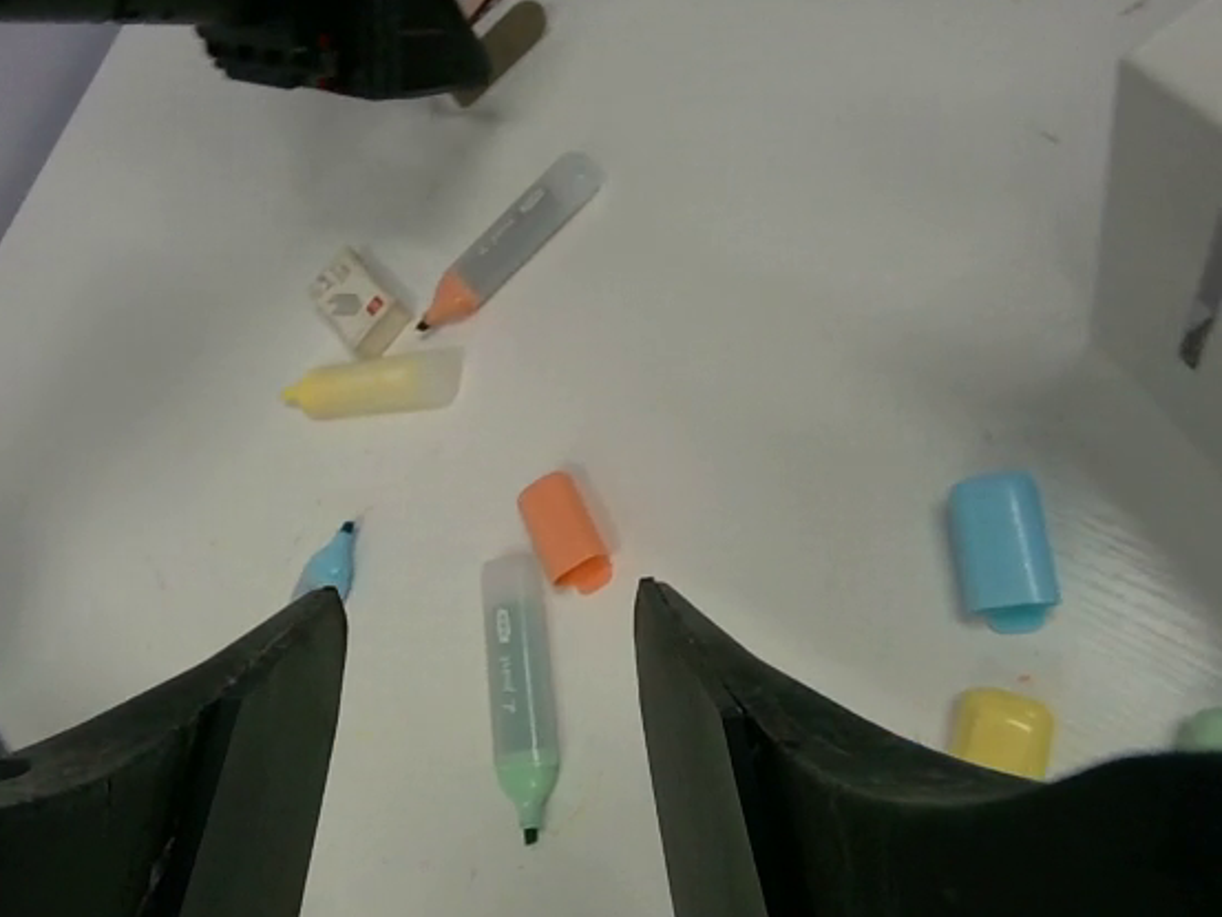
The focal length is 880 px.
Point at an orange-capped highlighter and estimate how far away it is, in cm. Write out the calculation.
Pixel: (571, 549)
Opposite edges: (537, 482), (591, 591)
Apparent size = √((591 - 537)² + (591 - 482)²) = 122 px
Physical size ≈ 4.6 cm
Distance from the camera = focal length · physical size / apparent size = 880 · 4.6 / 122 = 33.2 cm
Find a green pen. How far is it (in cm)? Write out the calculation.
Pixel: (511, 584)
Opposite edges: (509, 555), (534, 843)
Apparent size = √((534 - 509)² + (843 - 555)²) = 289 px
Physical size ≈ 10.4 cm
Distance from the camera = focal length · physical size / apparent size = 880 · 10.4 / 289 = 31.7 cm
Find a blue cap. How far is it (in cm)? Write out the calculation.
Pixel: (1004, 555)
Opposite edges: (987, 476), (1018, 632)
Apparent size = √((1018 - 987)² + (632 - 476)²) = 159 px
Physical size ≈ 4.6 cm
Distance from the camera = focal length · physical size / apparent size = 880 · 4.6 / 159 = 25.5 cm
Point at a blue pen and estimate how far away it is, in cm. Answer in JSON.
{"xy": [330, 566], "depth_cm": 38.1}
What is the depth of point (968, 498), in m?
0.257
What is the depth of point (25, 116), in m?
0.648
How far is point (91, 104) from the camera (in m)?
0.634
